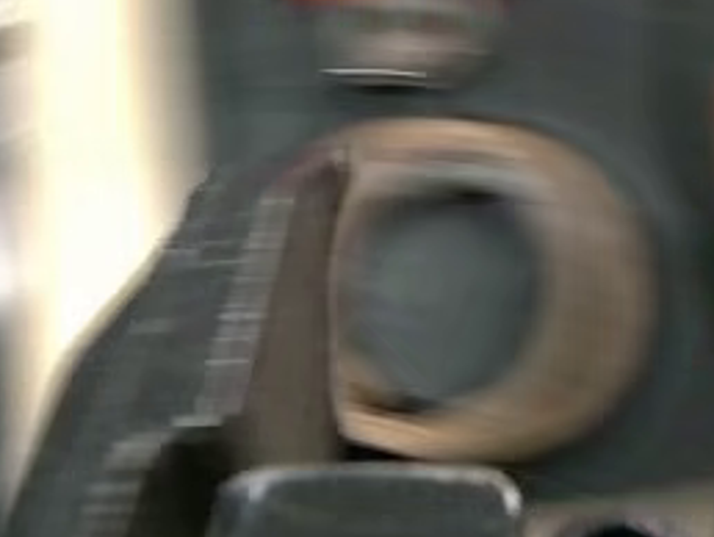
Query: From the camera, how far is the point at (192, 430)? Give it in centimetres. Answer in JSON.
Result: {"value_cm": 7.0}
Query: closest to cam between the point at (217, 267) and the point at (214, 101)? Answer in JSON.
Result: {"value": "point at (217, 267)"}
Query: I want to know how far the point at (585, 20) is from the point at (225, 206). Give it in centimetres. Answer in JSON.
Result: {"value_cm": 11.1}
